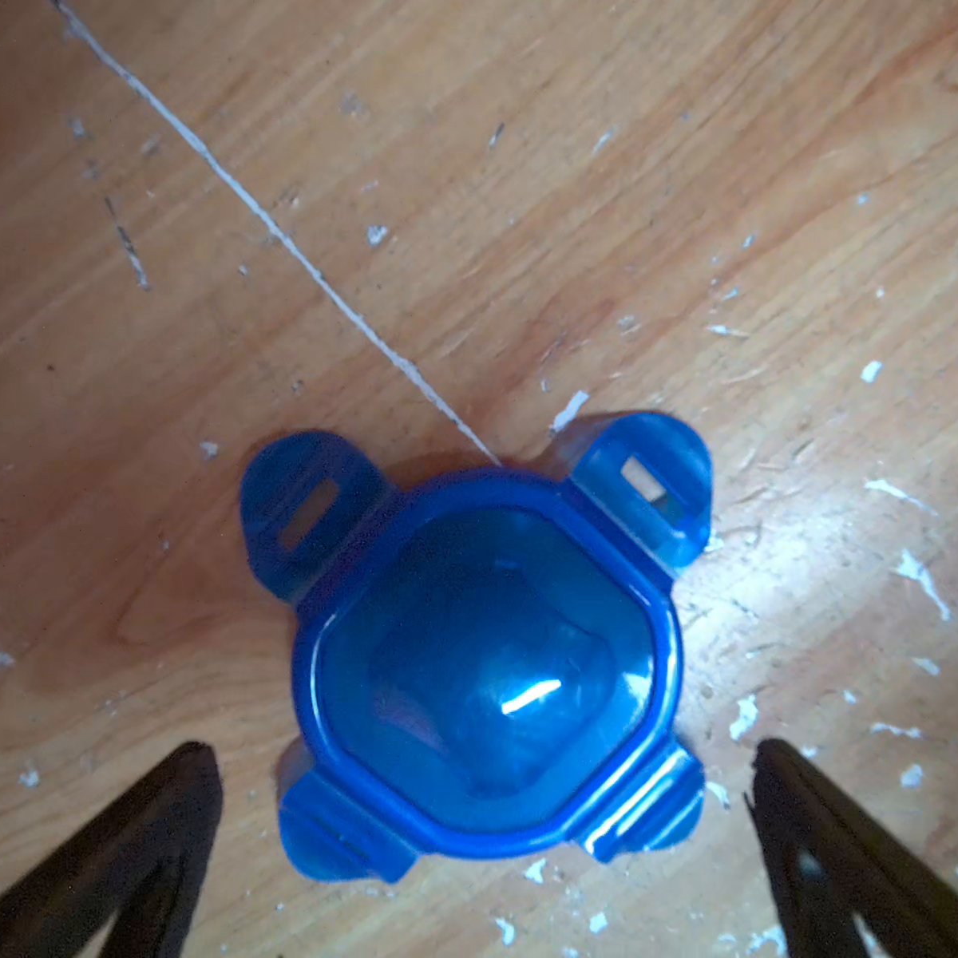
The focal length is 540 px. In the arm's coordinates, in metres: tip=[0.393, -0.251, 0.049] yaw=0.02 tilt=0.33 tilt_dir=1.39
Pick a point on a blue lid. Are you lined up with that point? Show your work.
Blue lid: at (488, 643)
Where the gripper would land: (478, 695)
Gap right in the picture ≈ 0.002 m
Gap up in the picture ≈ 0.011 m
Picture right, in the arm's axes = (cos(yaw), sin(yaw)) = (cos(0.02), sin(0.02)) = (1.000, 0.020)
Picture up, in the arm's axes = (-sin(yaw), cos(yaw)) = (-0.020, 1.000)
Move = gap right × picture right + gap up × picture up = 0.002 × (1.000, 0.020) + 0.011 × (-0.020, 1.000) = (0.002, 0.011) m
Target = tip + move = (0.393, -0.251) + (0.002, 0.011) = (0.395, -0.240) m
Distance to move = √(0.002² + 0.011²) = 0.011 m
Lined up (within 0.02 m)? 0.011 < 0.02, so yes
